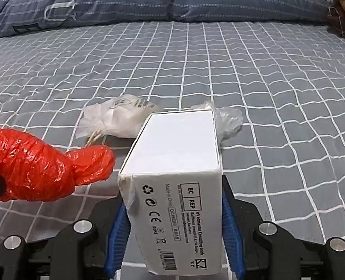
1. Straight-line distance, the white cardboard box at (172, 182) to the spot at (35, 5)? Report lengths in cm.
about 97.3 cm
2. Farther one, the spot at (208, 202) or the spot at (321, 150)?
the spot at (321, 150)
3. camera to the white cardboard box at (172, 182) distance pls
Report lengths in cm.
about 9.1 cm
